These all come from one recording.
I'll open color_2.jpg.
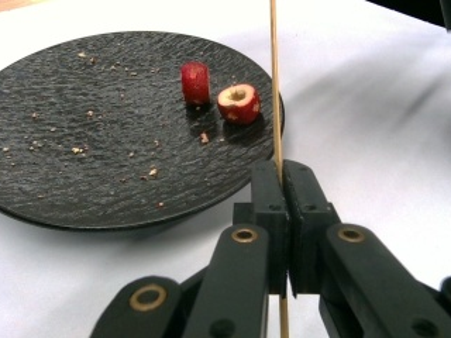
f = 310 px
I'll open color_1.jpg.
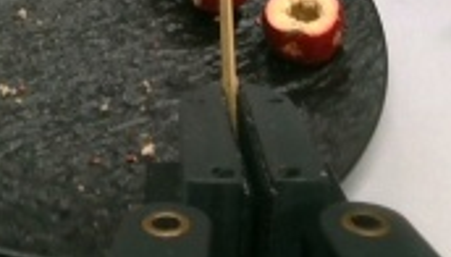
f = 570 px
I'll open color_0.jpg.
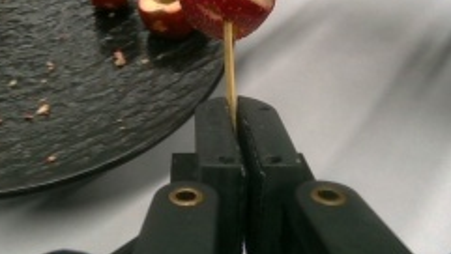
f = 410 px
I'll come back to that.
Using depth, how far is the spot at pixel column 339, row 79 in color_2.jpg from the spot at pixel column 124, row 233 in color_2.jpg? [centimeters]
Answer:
around 23.8cm
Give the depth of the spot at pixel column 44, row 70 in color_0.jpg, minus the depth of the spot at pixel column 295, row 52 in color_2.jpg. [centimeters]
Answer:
-14.4cm
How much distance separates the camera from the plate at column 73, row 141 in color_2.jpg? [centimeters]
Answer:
around 20.6cm
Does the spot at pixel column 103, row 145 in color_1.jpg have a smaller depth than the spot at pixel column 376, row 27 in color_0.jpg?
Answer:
yes
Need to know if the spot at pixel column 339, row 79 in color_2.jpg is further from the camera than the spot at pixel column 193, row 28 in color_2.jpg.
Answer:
no
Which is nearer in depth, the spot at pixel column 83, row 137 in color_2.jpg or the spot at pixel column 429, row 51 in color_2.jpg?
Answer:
the spot at pixel column 83, row 137 in color_2.jpg
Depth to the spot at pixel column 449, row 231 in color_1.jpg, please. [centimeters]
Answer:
around 20.7cm
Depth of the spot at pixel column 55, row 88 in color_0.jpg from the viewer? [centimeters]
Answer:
around 17.3cm
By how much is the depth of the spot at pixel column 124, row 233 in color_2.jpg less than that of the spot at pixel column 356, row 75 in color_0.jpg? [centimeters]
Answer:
4.7cm
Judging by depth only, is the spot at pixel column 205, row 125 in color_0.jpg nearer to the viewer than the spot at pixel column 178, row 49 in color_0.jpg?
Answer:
yes
